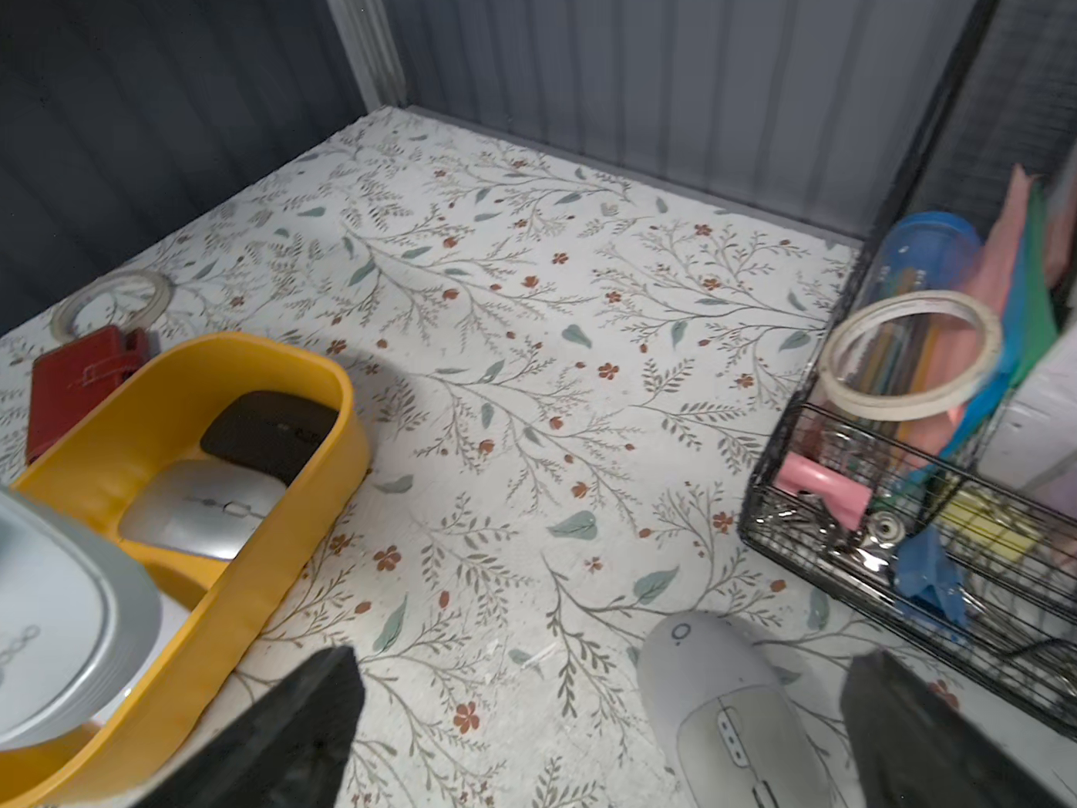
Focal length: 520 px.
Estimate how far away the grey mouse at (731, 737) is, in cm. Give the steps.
Physical span ≈ 6.1 cm
Edges: (674, 767), (793, 706)
Span in the image = √((793 - 674)² + (767 - 706)²) = 134 px
Depth = focal length · physical span / span in the image = 520 · 6.1 / 134 = 23.7 cm
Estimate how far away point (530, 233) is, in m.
0.53
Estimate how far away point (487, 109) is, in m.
0.68
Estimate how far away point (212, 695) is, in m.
0.28
